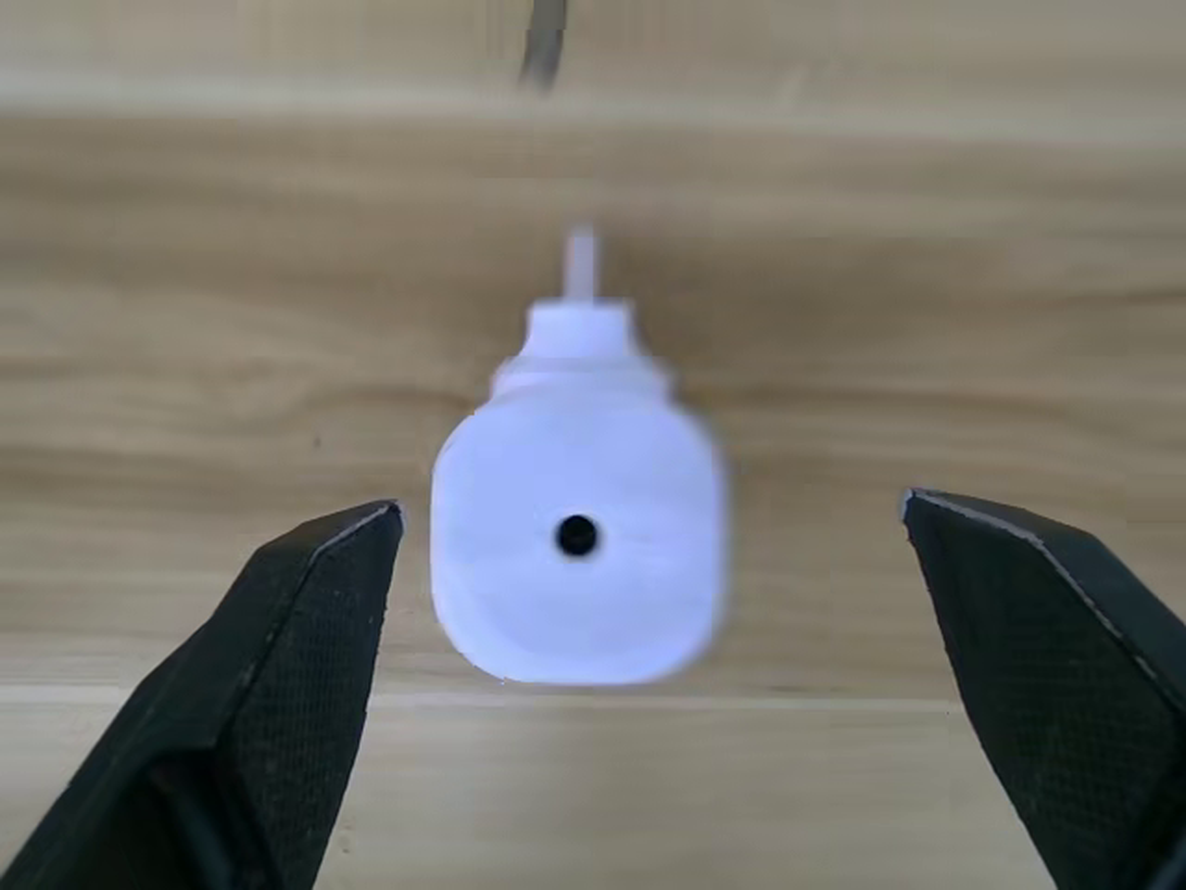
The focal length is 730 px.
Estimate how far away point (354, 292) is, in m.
0.17
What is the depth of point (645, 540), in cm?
12.6
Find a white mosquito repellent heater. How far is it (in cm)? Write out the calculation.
Location: (582, 514)
Edges: (438, 458), (718, 458)
Span in the image = 718 - 438 = 280 px
True span: about 5.0 cm
Distance = focal length * true span / span in the image = 730 * 5.0 / 280 = 13.0 cm
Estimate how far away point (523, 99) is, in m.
0.17
